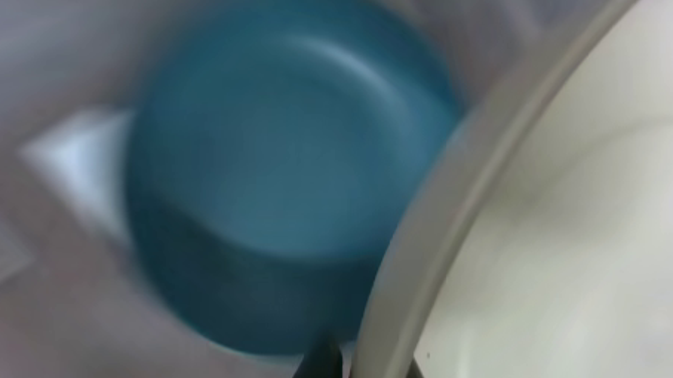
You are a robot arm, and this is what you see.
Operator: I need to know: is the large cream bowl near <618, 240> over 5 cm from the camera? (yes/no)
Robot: Yes.
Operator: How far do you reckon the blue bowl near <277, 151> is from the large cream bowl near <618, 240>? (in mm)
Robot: 224 mm.
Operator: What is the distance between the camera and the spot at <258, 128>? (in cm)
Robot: 30.0 cm.
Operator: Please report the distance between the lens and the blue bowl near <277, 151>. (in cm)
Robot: 30.5 cm.
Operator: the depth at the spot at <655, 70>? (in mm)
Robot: 97 mm.
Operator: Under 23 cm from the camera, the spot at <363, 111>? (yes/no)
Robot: No.
